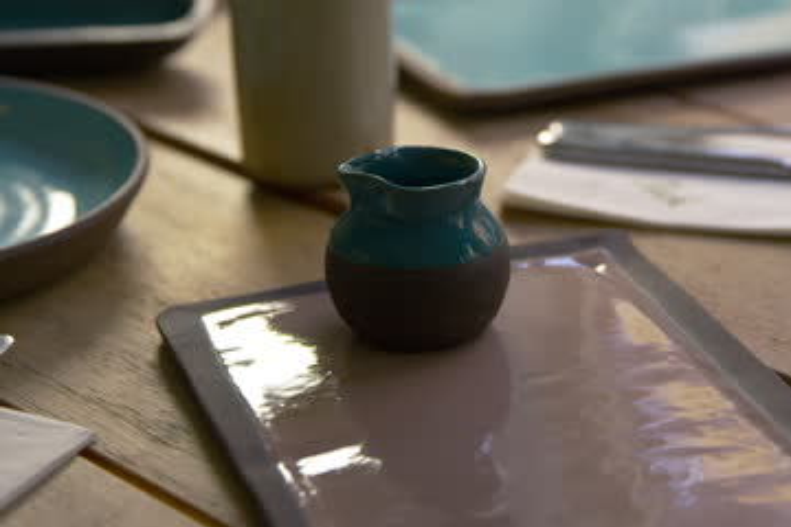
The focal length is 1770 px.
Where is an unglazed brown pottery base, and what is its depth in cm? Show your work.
Pixel: (418, 299)
Opposite edges: (335, 301), (502, 297)
Size in the image = sqrt((502 - 335)^2 + (301 - 297)^2) = 167 px
Actual size: about 5.6 cm
Distance = focal length * actual size / size in the image = 1770 * 5.6 / 167 = 59.4 cm
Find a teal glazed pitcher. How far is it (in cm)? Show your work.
Pixel: (416, 249)
Opposite edges: (407, 148), (425, 350)
Size in the image = sqrt((425 - 407)^2 + (350 - 148)^2) = 203 px
Actual size: about 6.8 cm
Distance = focal length * actual size / size in the image = 1770 * 6.8 / 203 = 59.3 cm
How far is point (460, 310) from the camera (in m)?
0.595
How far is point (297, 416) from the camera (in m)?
0.568
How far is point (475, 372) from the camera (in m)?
0.592
